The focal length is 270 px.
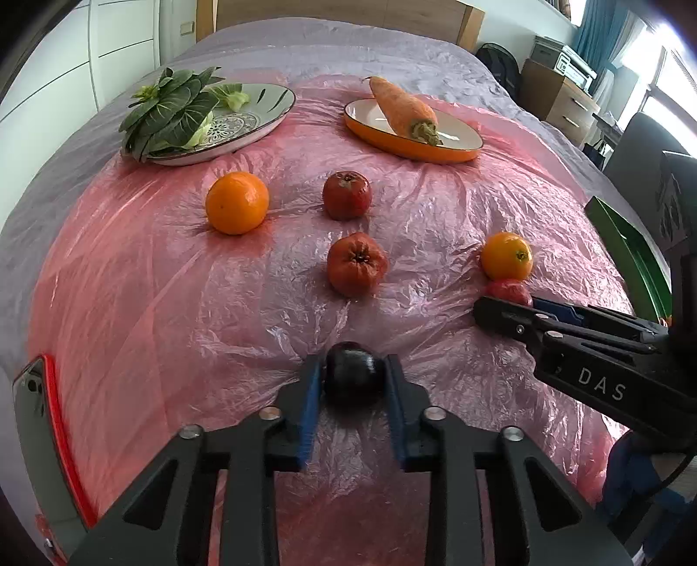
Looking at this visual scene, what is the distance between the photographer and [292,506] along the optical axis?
7.6 centimetres

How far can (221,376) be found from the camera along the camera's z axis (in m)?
0.100

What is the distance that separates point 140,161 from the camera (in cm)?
17.3

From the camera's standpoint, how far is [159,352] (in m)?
0.099

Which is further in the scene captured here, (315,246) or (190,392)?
(315,246)

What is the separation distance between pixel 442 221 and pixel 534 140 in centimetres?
30.2

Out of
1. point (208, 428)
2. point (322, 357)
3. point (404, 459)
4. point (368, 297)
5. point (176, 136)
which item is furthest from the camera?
point (176, 136)

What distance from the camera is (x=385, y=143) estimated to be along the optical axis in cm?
23.1

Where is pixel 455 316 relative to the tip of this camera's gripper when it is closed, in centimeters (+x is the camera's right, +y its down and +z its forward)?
(5.7, -2.3, 0.5)

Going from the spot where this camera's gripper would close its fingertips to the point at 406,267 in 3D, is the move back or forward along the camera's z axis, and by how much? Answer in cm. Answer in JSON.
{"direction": "forward", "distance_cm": 2.0}

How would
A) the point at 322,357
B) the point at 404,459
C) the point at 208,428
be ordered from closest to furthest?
1. the point at 404,459
2. the point at 208,428
3. the point at 322,357

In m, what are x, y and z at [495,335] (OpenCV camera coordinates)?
(0.081, 0.023, 0.132)

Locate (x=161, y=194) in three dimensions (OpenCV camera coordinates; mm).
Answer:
(-144, -76, 158)

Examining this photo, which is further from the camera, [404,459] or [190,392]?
[190,392]

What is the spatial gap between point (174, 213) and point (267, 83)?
260 mm

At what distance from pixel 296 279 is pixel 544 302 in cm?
15.0

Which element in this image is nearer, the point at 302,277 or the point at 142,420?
the point at 142,420

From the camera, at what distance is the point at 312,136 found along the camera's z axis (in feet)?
0.755

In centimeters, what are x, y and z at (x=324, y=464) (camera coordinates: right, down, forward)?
(-1.0, 6.5, 8.8)

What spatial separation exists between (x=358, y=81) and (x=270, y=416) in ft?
1.385

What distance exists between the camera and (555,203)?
0.733 feet

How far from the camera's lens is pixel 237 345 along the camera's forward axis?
109 mm

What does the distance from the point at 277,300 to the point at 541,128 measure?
37.12 inches

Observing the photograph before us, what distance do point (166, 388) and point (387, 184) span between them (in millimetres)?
196

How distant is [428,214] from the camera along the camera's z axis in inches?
7.02

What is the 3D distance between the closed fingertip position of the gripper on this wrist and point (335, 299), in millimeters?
33

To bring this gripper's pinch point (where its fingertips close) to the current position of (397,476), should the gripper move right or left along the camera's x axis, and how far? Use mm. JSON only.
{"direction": "right", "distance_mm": 20}
